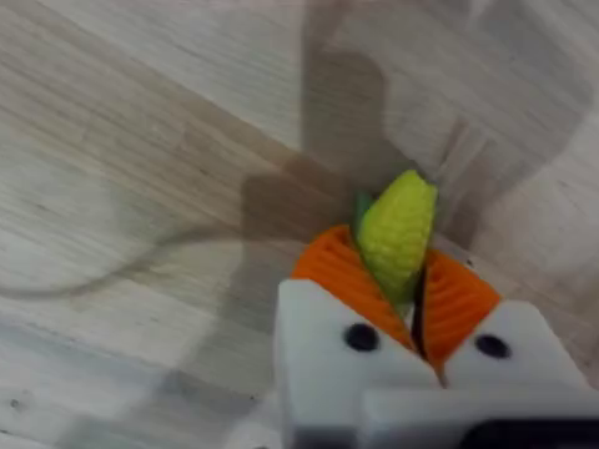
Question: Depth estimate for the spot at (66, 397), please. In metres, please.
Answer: Around 0.240 m.

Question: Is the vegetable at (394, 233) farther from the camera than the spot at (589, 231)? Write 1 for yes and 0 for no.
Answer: 0

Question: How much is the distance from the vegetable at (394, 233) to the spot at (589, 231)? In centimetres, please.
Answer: Around 10.6 cm.

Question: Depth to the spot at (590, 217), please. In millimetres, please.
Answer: Around 224 mm.

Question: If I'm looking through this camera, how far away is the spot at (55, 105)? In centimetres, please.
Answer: Around 15.9 cm.

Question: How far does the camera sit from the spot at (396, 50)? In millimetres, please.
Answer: Around 168 mm.

